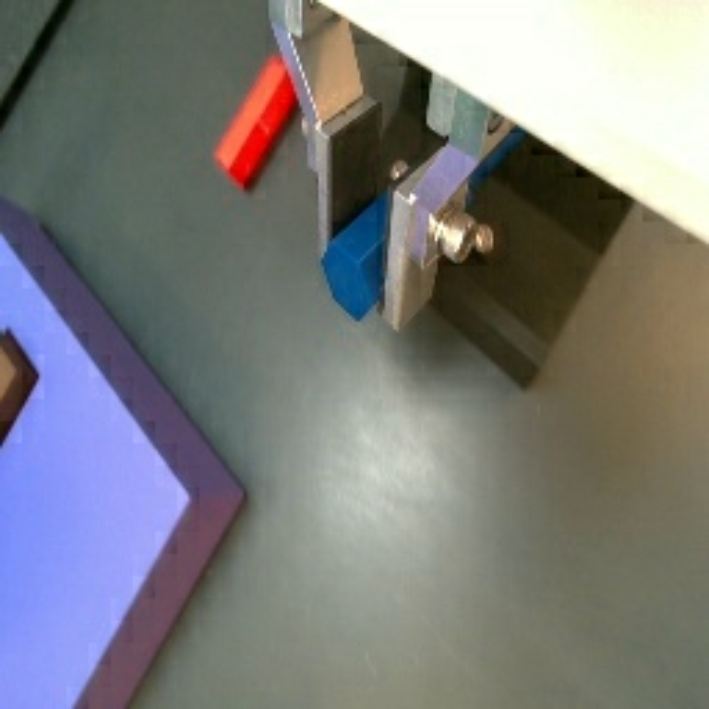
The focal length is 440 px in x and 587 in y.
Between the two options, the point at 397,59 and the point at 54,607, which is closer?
the point at 54,607

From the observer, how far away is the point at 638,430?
7.53 inches

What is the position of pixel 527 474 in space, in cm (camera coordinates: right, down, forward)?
(8.4, 4.1, 20.1)

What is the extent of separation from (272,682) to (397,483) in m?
0.099

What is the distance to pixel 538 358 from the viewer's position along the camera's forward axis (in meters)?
0.160

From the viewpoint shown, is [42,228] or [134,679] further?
[42,228]

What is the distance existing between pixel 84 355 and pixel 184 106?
14.9 cm

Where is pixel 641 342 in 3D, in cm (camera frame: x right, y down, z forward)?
(13.5, -0.5, 19.6)

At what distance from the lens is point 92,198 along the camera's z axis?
29.9cm

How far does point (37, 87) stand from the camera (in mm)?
332

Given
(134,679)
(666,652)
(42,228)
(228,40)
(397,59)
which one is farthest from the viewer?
(42,228)

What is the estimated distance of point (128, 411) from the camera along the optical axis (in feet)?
0.657

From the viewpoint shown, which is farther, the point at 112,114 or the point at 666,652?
the point at 112,114

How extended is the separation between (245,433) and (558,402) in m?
0.161

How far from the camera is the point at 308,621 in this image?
0.217 metres

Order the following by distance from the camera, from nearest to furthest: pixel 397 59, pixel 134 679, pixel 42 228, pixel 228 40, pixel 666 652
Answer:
pixel 666 652
pixel 134 679
pixel 397 59
pixel 228 40
pixel 42 228

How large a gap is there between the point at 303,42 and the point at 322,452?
15.0 cm

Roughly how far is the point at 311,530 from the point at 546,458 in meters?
0.118

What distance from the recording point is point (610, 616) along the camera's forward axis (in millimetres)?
184

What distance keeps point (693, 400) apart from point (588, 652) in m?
0.094

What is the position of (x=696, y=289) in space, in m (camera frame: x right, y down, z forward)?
(0.158, -0.023, 0.193)

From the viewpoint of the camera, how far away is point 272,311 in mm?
249

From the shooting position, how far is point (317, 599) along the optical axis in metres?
0.218
